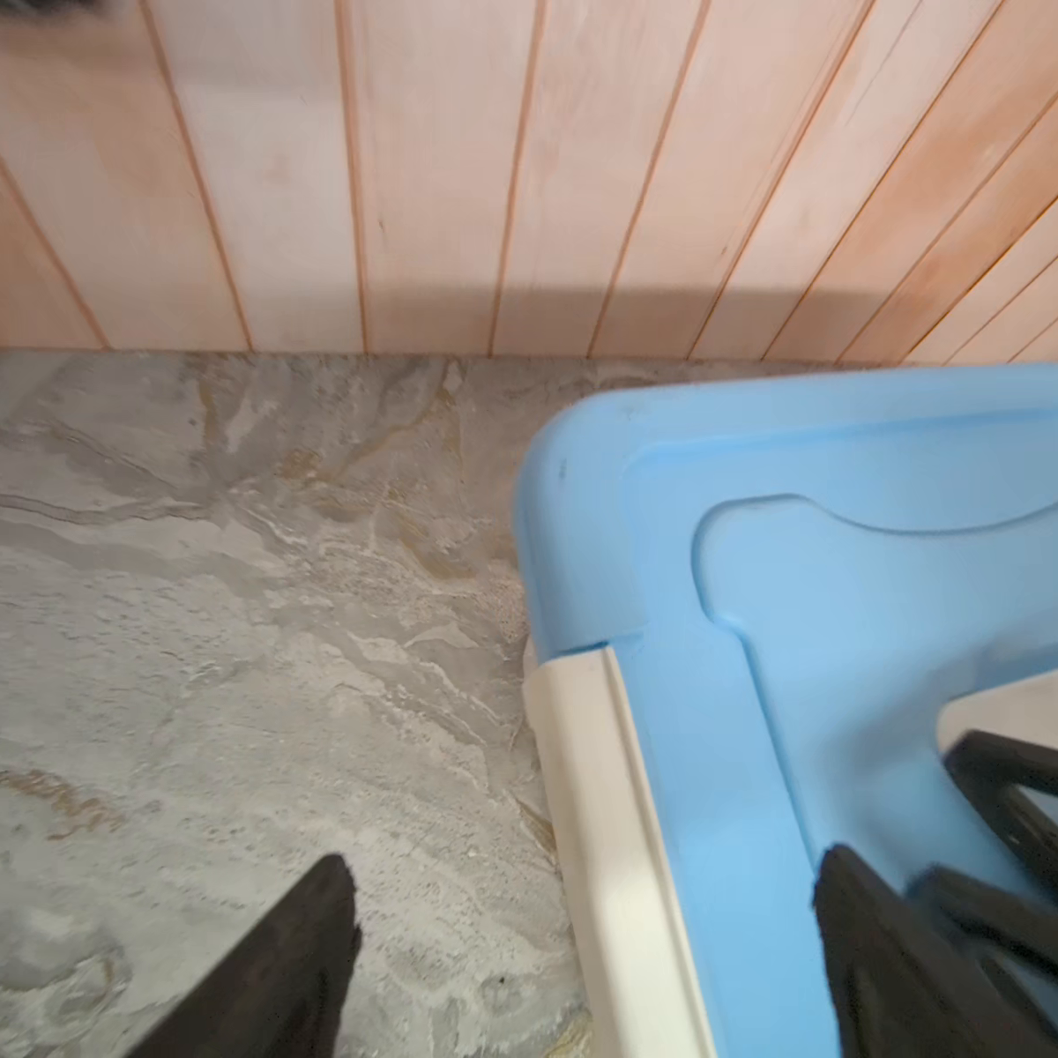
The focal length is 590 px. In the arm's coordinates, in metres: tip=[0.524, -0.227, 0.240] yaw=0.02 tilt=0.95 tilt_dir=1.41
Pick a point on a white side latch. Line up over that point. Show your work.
White side latch: at (606, 761)
Spot straight below the gripper: (467, 871)
Gap right in the image ~ 0.017 m
Gap up in the image ~ 0.024 m
Image right, in the arm's axes = (cos(yaw), sin(yaw)) = (cos(0.02), sin(0.02)) = (1.000, 0.020)
Image up, in the arm's axes = (-sin(yaw), cos(yaw)) = (-0.020, 1.000)
Move = gap right * image right + gap up * image up = 0.017 * (1.000, 0.020) + 0.024 * (-0.020, 1.000) = (0.017, 0.024) m
Goal = tip + move = (0.524, -0.227) + (0.017, 0.024) = (0.541, -0.203) m
Distance to move = sqrt(0.017**2 + 0.024**2) = 0.029 m
Lined up to begin with (within 0.02 m)? 0.029 >= 0.02, so no
